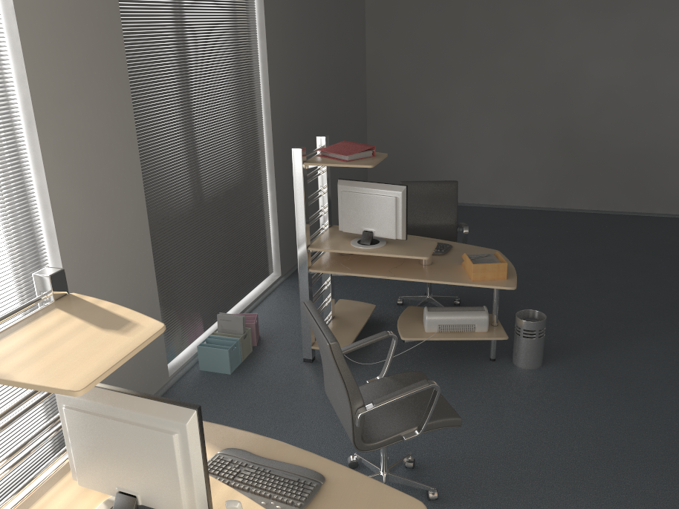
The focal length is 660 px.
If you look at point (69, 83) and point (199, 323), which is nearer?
point (69, 83)

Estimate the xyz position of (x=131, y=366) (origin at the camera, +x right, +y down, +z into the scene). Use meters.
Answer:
(-1.30, 0.70, 4.12)

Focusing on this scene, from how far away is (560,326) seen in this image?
5.24 m

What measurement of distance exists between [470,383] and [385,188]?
1.44m

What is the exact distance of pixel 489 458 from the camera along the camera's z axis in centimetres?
369

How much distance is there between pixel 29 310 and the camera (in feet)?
11.0

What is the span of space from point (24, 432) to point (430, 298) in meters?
3.28

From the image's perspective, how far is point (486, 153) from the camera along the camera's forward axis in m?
8.43

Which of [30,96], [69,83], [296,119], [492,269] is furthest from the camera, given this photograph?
[296,119]

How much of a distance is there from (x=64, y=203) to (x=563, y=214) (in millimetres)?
6380

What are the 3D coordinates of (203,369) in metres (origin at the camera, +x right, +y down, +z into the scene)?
(-0.97, 0.83, 4.72)

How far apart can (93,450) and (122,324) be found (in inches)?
15.7

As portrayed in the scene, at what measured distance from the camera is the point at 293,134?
250 inches

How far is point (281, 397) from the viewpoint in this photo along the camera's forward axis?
4358mm

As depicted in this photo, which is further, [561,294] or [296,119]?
[296,119]

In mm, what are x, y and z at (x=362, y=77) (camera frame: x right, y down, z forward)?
(299, -2260, 8439)

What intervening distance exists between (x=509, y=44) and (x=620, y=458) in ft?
18.5

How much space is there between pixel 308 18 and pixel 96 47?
331cm

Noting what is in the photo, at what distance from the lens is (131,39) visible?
400 cm

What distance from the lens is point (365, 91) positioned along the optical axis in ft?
28.3

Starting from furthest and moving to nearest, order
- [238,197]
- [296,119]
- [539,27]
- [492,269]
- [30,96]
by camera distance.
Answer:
[539,27] > [296,119] > [238,197] > [492,269] > [30,96]

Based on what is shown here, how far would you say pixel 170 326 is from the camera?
4.65m

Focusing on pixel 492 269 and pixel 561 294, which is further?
pixel 561 294
